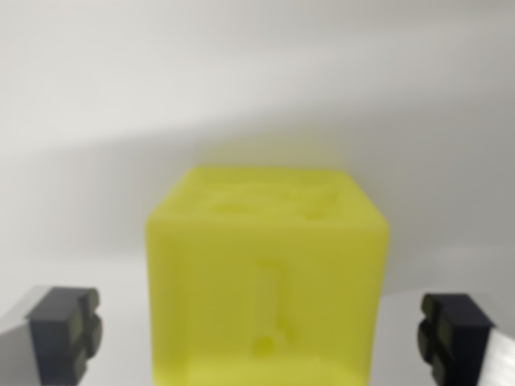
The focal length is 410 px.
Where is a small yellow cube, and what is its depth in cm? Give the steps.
Pixel: (267, 256)
Endpoints: (149, 276), (382, 276)
Span in the image = 382 − 149 = 233 px
Actual span ≈ 5.6 cm
Depth = focal length × actual span / span in the image = 410 × 5.6 / 233 = 9.9 cm
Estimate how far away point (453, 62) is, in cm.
12.8
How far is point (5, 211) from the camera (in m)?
0.145
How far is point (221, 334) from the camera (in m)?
0.101
